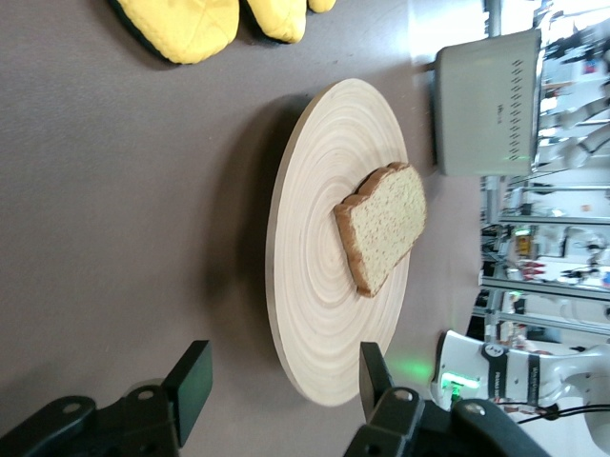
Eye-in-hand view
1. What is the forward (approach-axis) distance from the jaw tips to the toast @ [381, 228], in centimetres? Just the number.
24.8
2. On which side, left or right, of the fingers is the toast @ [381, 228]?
right
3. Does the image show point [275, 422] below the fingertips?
yes
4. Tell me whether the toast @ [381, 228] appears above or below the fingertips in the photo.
above
